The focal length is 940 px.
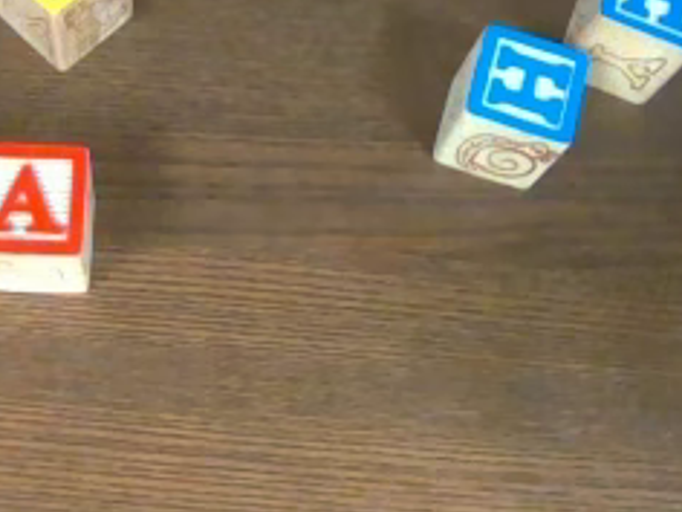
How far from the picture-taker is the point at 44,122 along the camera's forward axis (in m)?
0.27

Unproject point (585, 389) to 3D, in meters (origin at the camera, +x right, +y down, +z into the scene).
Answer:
(0.067, 0.037, 0.272)

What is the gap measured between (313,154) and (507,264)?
0.212ft

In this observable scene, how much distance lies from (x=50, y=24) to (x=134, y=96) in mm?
34

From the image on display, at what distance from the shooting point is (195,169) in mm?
273

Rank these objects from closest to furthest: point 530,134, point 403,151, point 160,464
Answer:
point 160,464, point 530,134, point 403,151

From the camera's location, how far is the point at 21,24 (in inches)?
10.61

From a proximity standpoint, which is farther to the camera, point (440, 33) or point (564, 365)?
point (440, 33)

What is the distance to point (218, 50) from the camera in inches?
11.36

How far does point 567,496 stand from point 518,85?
0.366ft

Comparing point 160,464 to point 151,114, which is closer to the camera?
point 160,464

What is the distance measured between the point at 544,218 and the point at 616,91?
4.9 centimetres

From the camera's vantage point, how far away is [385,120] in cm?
29.0

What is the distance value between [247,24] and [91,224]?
0.295 feet

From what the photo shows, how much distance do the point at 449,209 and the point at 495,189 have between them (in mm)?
16

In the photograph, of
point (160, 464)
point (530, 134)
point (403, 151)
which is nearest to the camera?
point (160, 464)

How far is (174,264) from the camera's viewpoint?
0.26m

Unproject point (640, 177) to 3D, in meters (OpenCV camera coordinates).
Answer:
(0.088, -0.023, 0.300)

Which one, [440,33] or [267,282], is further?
[440,33]

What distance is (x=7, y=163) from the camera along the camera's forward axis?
22.9 centimetres

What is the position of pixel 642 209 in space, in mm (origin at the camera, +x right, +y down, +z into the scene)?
(88, -13, 296)

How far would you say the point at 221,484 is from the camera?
24.3 cm

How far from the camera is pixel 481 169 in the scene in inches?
11.22
